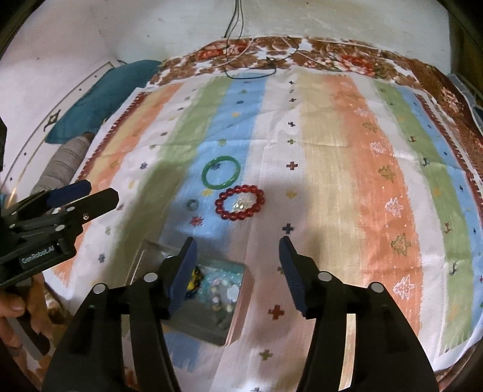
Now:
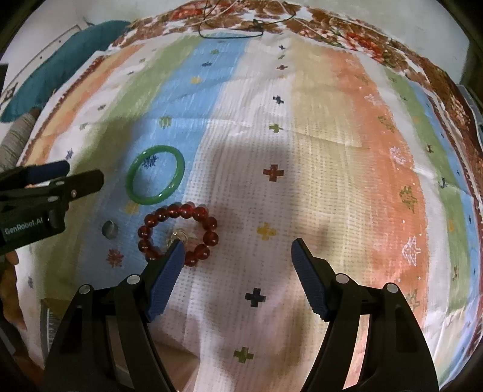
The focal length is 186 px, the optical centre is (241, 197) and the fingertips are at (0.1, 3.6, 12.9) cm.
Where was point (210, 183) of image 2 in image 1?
[257, 174]
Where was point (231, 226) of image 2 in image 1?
[271, 194]
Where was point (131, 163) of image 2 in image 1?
[203, 168]
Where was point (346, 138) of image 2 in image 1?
[336, 142]
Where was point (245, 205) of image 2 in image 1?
[278, 182]
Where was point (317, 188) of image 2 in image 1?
[318, 171]
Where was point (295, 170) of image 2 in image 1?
[304, 162]
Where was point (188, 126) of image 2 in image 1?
[238, 144]
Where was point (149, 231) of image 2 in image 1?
[222, 202]
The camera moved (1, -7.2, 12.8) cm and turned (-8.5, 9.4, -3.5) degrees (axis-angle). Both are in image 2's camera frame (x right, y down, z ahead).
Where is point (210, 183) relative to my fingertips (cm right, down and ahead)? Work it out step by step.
Same point in image 1: (257, 174)
Lens distortion: small
Corrected for the turn = (257, 174) rotated by (8.5, -9.4, 3.5) degrees = (229, 145)
Disparity in y = 145 - 183 = -38 px
Pixels from centre = 145 - 197 = -52 px
Depth = (focal length * move down - pixels from centre * move ahead) / disparity = (186 * (-7.2) - (-52) * 12.8) / (-38) = (-1339.2 - (-665.6)) / (-38) = -673.6 / (-38) = 17.7 cm
Right of the camera = (x - centre x) * depth / focal length = (210 - 241) * 17.7 / 186 = -2.9 cm
Down from the camera = (y - centre y) * depth / focal length = (183 - 197) * 17.7 / 186 = -1.3 cm
Offset = (right, down, depth) - fingertips = (-2.9, -1.3, 17.7) - (0.1, 3.6, 12.9) = (-3.0, -4.9, 4.8) cm
Would the fingertips close on that exact spot? no
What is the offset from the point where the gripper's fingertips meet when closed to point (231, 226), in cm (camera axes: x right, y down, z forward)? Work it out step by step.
Same point in image 1: (271, 194)
Lens distortion: small
Corrected for the turn = (271, 194) rotated by (8.5, -9.4, 3.5) degrees = (241, 167)
Disparity in y = 167 - 226 = -59 px
Pixels from centre = 167 - 197 = -30 px
Depth = (focal length * move down - pixels from centre * move ahead) / disparity = (186 * (-7.2) - (-30) * 12.8) / (-59) = (-1339.2 - (-384)) / (-59) = -955.2 / (-59) = 16.2 cm
Right of the camera = (x - centre x) * depth / focal length = (231 - 241) * 16.2 / 186 = -0.9 cm
Down from the camera = (y - centre y) * depth / focal length = (226 - 197) * 16.2 / 186 = 2.5 cm
Offset = (right, down, depth) - fingertips = (-0.9, 2.5, 16.2) - (0.1, 3.6, 12.9) = (-1.0, -1.1, 3.3) cm
Would the fingertips close on that exact spot? no
